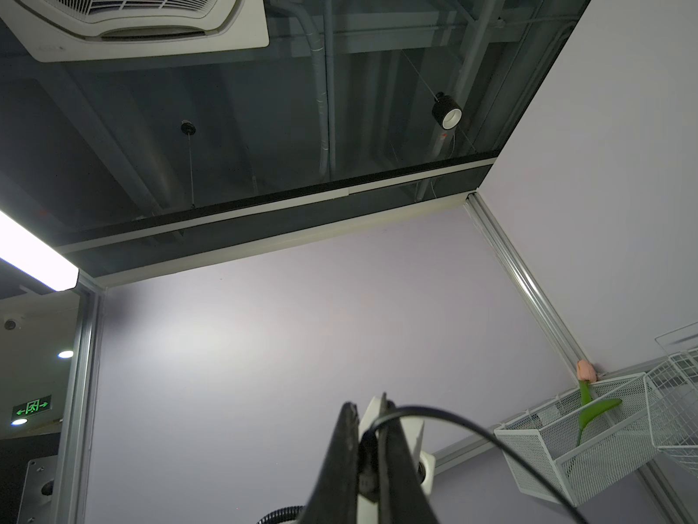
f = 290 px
How far into the scene is the spot at (x=518, y=280), counting from the camera? 0.775 metres
Straight-line distance, the spot at (x=641, y=197) to the plug at (x=367, y=446)? 0.672 metres
the camera and the spot at (x=95, y=89) less than 0.9 metres apart? True or false? false
If I'm looking through this camera, how far away is the plug at (x=367, y=446)? 0.083 metres
